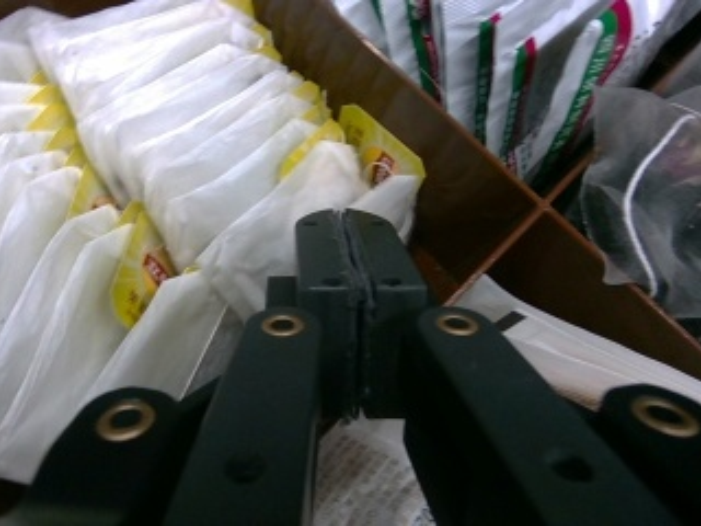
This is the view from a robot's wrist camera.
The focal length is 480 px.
What is the distance between the camera and the white tea bags at column 266, row 233? Round it.
12 cm
Camera-to-spot at column 682, row 367 range? Round it.
11 cm
If I'm looking through this camera, how far away is the spot at column 483, row 310? Round it.
10 cm
